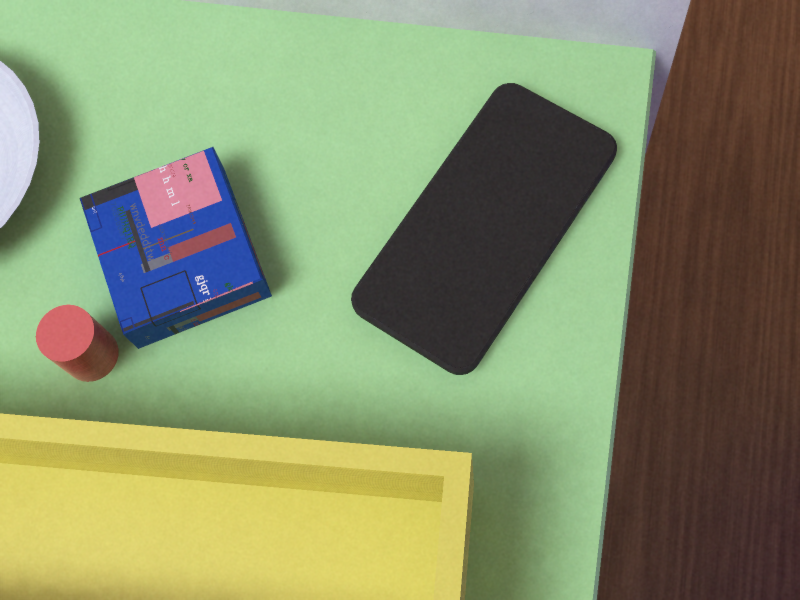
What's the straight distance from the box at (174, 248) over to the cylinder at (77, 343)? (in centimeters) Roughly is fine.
Around 7 cm
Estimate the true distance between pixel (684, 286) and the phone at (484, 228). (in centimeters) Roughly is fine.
Around 75 cm
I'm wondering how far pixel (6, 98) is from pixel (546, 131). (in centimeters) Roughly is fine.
Around 29 cm
